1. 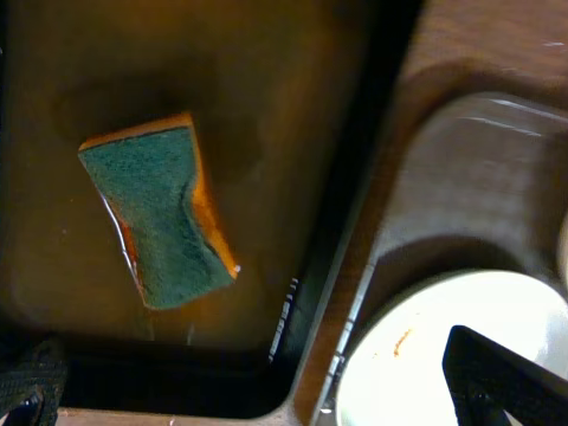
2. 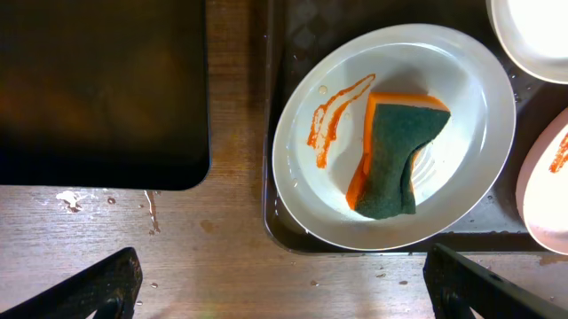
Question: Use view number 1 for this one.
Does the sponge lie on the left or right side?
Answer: left

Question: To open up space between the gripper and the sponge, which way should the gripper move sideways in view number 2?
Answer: left

